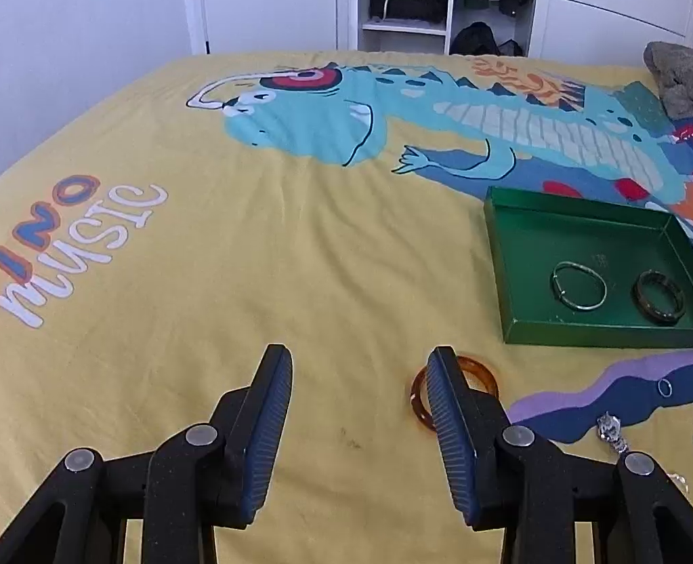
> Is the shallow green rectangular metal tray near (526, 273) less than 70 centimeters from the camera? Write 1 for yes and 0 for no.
1
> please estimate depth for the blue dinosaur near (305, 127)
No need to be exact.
approx. 69 centimeters
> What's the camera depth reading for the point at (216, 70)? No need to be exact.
approx. 100 centimeters
